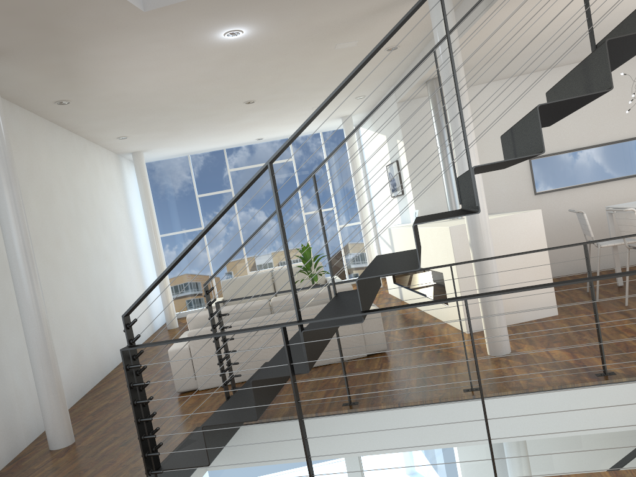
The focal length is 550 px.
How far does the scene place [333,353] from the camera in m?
4.12

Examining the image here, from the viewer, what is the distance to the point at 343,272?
341 inches

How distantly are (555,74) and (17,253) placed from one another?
5.33 metres

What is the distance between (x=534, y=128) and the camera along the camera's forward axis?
2008 millimetres

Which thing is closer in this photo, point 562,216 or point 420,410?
point 420,410

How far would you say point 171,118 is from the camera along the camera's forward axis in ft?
19.0

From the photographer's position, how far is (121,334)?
19.4ft

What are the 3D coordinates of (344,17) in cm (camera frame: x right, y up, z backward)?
(18, 161, -375)

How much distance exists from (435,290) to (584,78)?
2.99m

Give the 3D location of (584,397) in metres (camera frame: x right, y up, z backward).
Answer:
(1.38, -0.75, -2.85)

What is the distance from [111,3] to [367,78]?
3.17 meters

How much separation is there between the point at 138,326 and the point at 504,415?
489 centimetres

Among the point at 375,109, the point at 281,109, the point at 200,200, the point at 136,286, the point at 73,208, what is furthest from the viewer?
the point at 200,200

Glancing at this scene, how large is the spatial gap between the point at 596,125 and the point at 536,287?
4.67 m

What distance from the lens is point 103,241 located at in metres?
5.90

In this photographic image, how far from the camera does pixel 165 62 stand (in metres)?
4.00

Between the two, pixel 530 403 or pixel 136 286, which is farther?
pixel 136 286

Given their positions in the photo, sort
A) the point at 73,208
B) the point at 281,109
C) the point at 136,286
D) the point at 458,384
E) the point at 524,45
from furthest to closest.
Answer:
the point at 136,286, the point at 281,109, the point at 73,208, the point at 524,45, the point at 458,384

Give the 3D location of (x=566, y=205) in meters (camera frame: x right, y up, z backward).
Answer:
(2.66, 0.50, -5.91)

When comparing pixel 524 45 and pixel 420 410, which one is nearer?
pixel 420 410

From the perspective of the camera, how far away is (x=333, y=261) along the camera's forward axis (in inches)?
340

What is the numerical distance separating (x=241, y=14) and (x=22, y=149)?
215 cm

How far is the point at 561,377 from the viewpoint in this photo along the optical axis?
2974 mm
